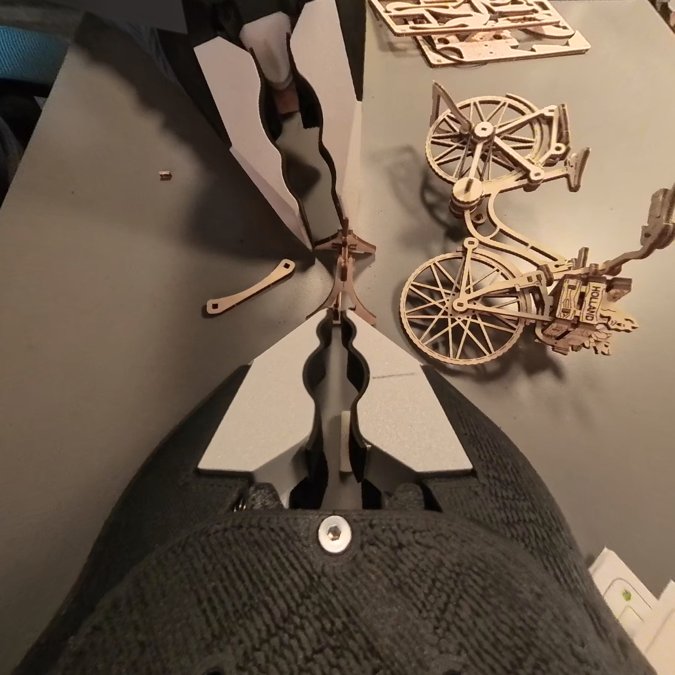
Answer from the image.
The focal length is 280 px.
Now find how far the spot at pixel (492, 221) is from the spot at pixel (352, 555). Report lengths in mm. Approx. 180 millimetres.
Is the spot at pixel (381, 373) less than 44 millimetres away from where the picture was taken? No.
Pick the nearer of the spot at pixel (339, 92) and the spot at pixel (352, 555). The spot at pixel (352, 555).
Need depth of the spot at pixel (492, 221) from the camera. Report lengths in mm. Approx. 166 millimetres.
